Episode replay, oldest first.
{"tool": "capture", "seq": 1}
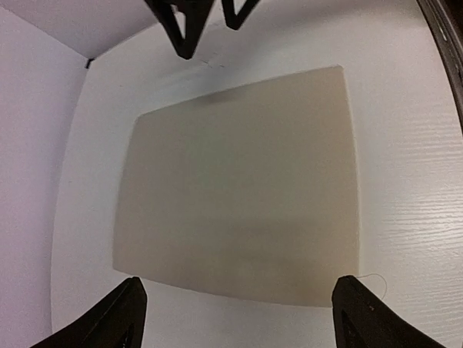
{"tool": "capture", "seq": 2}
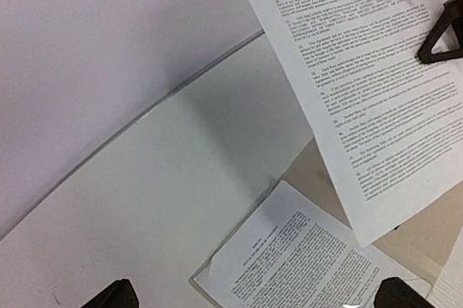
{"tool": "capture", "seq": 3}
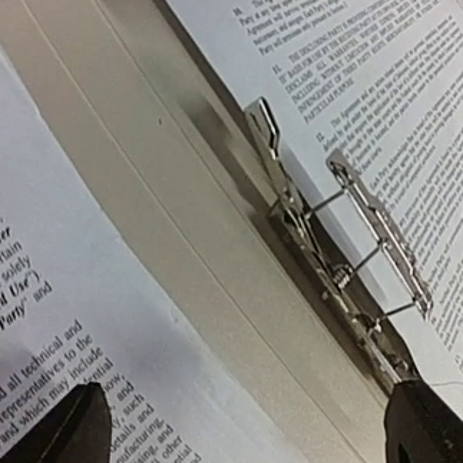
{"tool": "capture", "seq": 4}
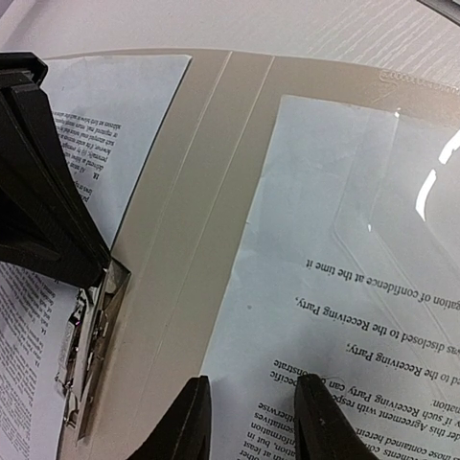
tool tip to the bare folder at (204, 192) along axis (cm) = 5.0
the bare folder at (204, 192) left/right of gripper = left
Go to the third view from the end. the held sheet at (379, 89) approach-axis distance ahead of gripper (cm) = 22.1
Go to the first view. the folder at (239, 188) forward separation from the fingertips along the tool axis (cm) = 17.5
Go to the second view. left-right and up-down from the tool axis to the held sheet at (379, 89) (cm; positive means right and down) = [12.5, -1.8]
